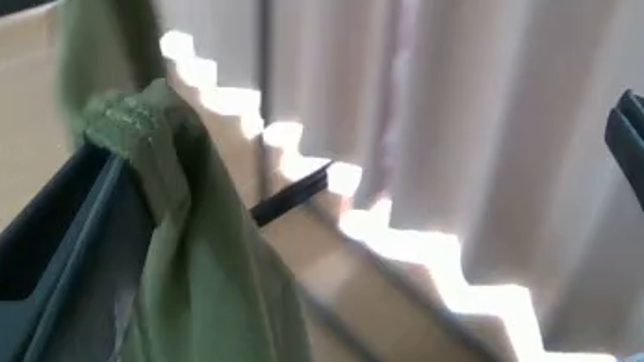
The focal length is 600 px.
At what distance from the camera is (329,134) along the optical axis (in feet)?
3.908

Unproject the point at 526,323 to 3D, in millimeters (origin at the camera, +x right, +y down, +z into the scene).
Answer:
(362, 252, 1069)

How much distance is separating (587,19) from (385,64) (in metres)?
0.366

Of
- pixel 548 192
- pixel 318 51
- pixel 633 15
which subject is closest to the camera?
pixel 633 15

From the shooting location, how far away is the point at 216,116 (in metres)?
1.506

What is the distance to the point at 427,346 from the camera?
105.5 cm

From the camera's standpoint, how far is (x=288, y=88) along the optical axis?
1268 millimetres

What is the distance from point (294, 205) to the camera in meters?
1.286

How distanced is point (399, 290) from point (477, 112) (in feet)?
1.253

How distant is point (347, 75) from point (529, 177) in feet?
1.190

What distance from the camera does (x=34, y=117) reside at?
1495 mm

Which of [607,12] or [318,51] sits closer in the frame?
[607,12]

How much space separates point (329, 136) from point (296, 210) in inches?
7.19

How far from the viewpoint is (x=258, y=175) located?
1.341 m

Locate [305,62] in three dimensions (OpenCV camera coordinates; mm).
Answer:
(-31, -229, 1155)

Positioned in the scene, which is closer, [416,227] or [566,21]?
[566,21]

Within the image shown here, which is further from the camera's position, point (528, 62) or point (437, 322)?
point (437, 322)

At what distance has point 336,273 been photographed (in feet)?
3.807

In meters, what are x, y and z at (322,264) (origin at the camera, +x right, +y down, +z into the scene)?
(0.001, 0.159, 1.175)

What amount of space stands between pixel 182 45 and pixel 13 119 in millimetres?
444

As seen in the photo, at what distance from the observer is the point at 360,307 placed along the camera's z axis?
1.112 metres

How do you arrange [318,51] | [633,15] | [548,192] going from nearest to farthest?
[633,15]
[548,192]
[318,51]

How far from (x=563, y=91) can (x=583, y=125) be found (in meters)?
0.054
